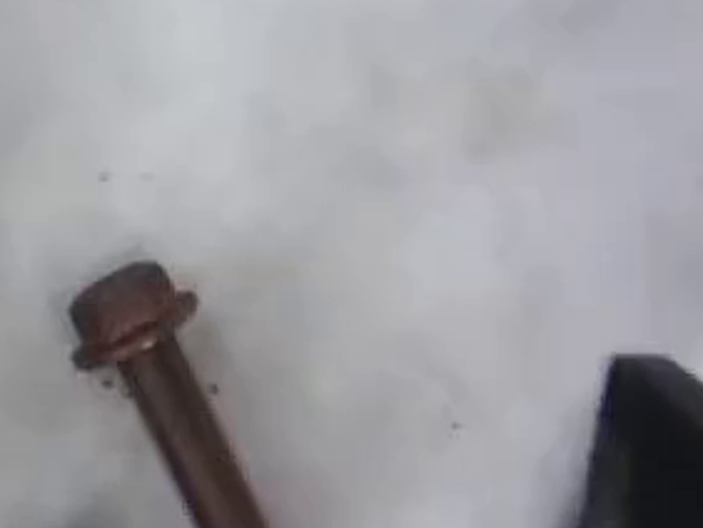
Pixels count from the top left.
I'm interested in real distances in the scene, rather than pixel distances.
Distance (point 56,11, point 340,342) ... 8 centimeters
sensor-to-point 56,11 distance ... 20 centimeters
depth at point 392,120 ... 23 centimeters
